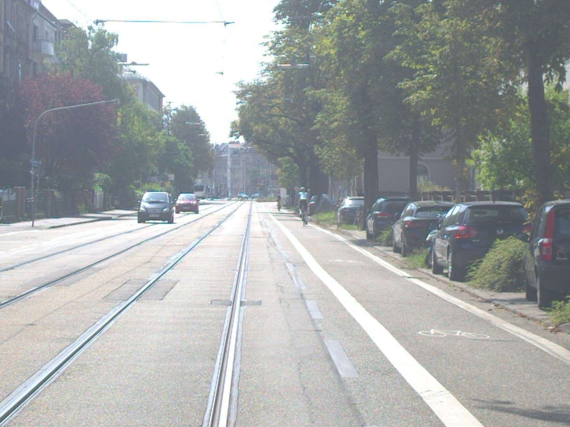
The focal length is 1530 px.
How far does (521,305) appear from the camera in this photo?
22.8 metres

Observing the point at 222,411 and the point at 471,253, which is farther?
the point at 471,253

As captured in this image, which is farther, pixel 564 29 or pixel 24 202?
pixel 24 202

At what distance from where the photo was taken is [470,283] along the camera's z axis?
2822 cm

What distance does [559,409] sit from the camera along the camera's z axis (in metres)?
11.5

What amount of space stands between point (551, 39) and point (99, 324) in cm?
1044

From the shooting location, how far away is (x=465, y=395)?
12.1 m

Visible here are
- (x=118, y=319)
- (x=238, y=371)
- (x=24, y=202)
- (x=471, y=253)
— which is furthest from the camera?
(x=24, y=202)

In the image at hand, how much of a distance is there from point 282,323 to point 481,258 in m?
11.4

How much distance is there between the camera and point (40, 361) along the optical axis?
44.5 feet

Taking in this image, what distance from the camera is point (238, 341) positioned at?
1600cm

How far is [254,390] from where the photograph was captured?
39.1 ft

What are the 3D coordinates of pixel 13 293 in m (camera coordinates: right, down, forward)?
(-3.91, 1.15, 21.97)

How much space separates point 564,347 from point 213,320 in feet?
13.7

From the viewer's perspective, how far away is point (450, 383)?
12833mm

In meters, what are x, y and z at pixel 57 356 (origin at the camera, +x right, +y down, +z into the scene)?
(-2.09, 1.31, 14.04)

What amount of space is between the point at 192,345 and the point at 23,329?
219cm

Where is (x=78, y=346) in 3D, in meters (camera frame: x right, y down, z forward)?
(-2.05, 1.31, 15.16)

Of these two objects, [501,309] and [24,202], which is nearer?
[501,309]

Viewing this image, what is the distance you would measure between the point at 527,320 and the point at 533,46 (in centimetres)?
984

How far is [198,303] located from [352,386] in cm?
866

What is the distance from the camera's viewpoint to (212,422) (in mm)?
10336

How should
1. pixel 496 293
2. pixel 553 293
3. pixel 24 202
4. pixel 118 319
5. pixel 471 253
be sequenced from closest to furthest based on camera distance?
1. pixel 118 319
2. pixel 553 293
3. pixel 496 293
4. pixel 471 253
5. pixel 24 202
